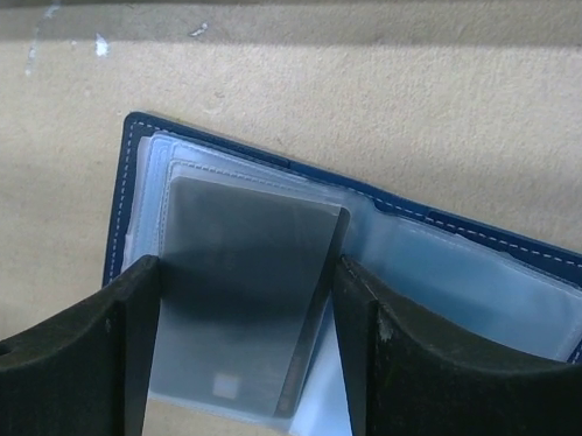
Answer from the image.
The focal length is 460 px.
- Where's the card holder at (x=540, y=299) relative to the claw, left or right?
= right
